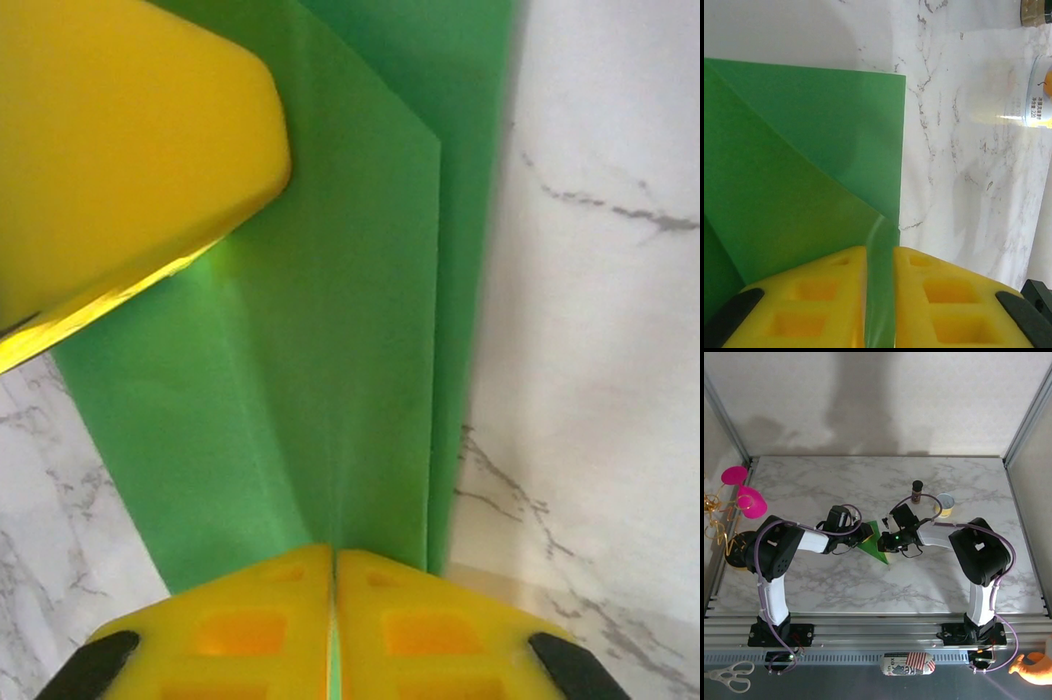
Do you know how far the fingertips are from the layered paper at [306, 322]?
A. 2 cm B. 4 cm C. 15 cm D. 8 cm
B. 4 cm
